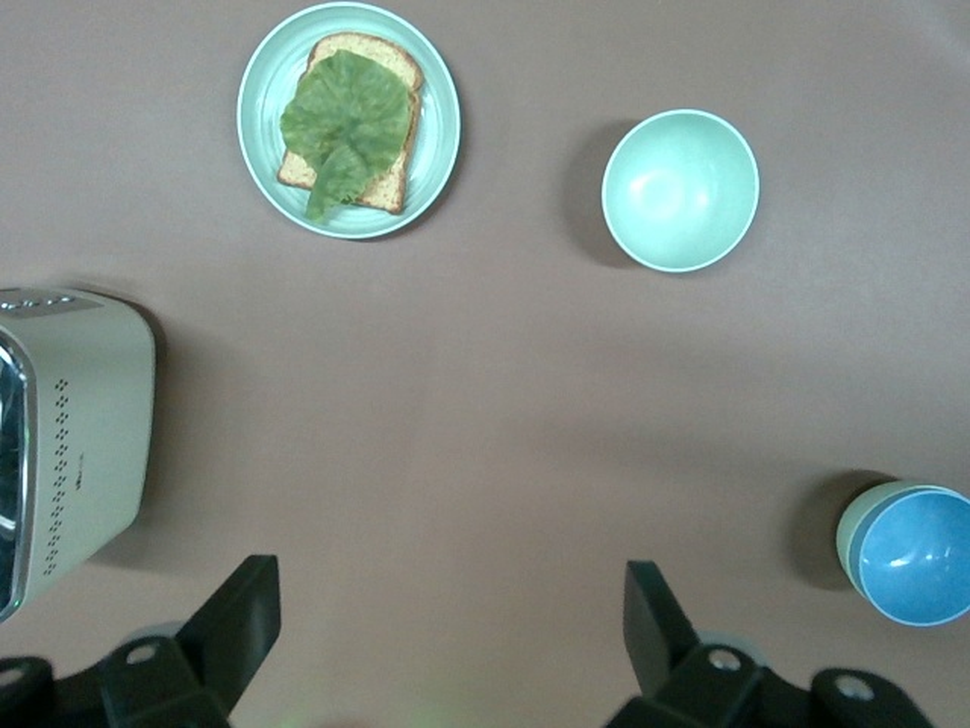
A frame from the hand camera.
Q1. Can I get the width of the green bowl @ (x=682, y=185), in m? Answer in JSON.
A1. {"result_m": 0.134}

